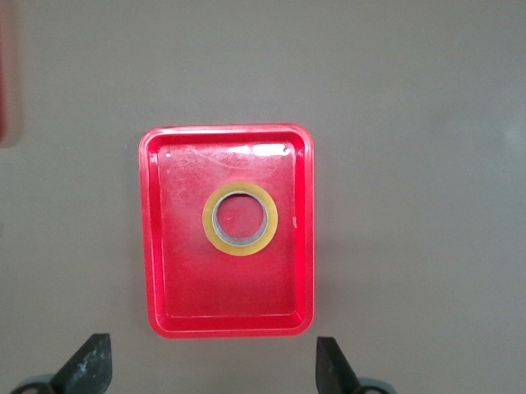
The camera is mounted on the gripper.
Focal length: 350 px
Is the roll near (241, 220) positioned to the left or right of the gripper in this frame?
From what I can see, right.
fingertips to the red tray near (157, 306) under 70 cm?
Yes
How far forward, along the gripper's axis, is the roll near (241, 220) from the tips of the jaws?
Around 16.1 in forward.
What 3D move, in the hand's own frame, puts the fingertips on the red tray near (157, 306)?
Move 4.6 in left, 5.1 in down and 15.3 in forward.
